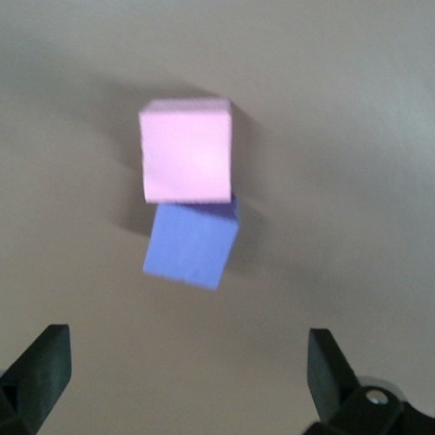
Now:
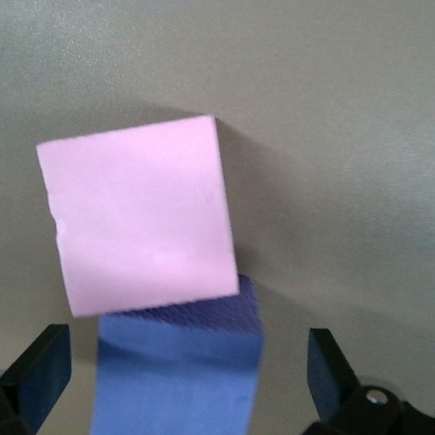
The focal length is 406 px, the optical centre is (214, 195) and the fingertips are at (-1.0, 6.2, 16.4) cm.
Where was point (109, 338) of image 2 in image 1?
[161, 214]
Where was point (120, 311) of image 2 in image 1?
[170, 202]
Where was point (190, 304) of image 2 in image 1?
[206, 204]
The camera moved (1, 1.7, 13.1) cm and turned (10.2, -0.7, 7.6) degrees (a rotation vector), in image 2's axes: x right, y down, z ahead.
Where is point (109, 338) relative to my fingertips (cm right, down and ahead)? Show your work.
Match in image 1: (161, 214)
Lens distortion: small
With the camera's turn undone = (161, 214) rotated by (-10.2, 0.7, -7.6) degrees = (173, 294)
Disparity in x = 173 - 109 = 64 px
Pixels from centre = 173 - 214 = -41 px
Depth = (focal length * move right - pixels from centre * move ahead) / disparity = (406 * 1 - (-41) * 13.1) / 64 = (406 - (-537.1)) / 64 = 943.1 / 64 = 14.7 cm
Right of the camera = (x - centre x) * depth / focal length = (109 - 214) * 14.7 / 406 = -3.8 cm
Down from the camera = (y - centre y) * depth / focal length = (338 - 195) * 14.7 / 406 = 5.2 cm
Offset = (right, down, depth) - fingertips = (-3.8, 5.2, 14.7) - (-1.0, 6.2, 16.4) = (-2.8, -1.0, -1.7) cm
If I closed now, would that point be between the fingertips? maybe
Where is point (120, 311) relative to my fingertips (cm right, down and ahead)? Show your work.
Match in image 1: (170, 202)
Lens distortion: small
With the camera's turn undone = (170, 202) rotated by (-10.2, 0.7, -7.6) degrees = (180, 281)
Disparity in x = 180 - 120 = 60 px
Pixels from centre = 180 - 214 = -34 px
Depth = (focal length * move right - pixels from centre * move ahead) / disparity = (406 * 1 - (-34) * 13.1) / 60 = (406 - (-445.4)) / 60 = 851.4 / 60 = 14.2 cm
Right of the camera = (x - centre x) * depth / focal length = (120 - 214) * 14.2 / 406 = -3.3 cm
Down from the camera = (y - centre y) * depth / focal length = (311 - 195) * 14.2 / 406 = 4.1 cm
Offset = (right, down, depth) - fingertips = (-3.3, 4.1, 14.2) - (-1.0, 6.2, 16.4) = (-2.3, -2.1, -2.2) cm
If I closed now, would that point be between the fingertips? no
